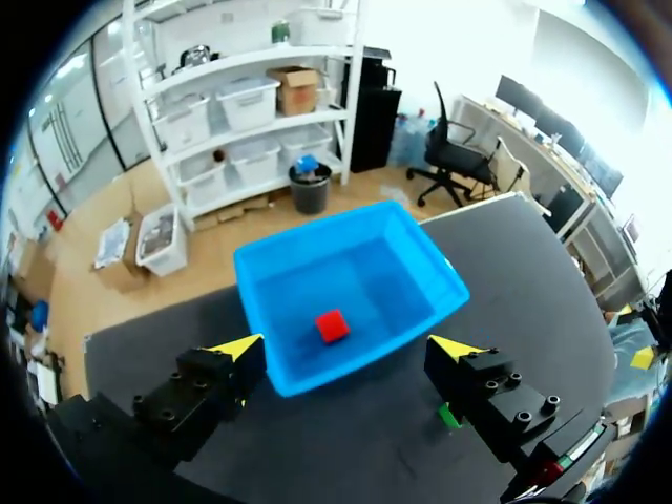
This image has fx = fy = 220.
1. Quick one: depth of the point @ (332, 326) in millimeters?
237 mm
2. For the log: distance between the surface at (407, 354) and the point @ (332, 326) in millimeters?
105 mm
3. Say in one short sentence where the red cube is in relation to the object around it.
The red cube is in the blue bin.
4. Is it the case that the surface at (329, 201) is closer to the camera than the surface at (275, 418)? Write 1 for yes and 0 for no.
0
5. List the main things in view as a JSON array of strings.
["blue bin", "red cube", "green object", "black gripper fingers with yellow tips", "dark table", "white shelving unit", "plastic storage boxes", "cardboard boxes", "trash can", "black office chair", "desk", "monitors"]
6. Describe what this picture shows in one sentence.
A wide-angle view over a dark table in an office or workshop shows two black gripper fingers with yellow tips in front of a blue bin holding a red cube, with shelves and desks behind.
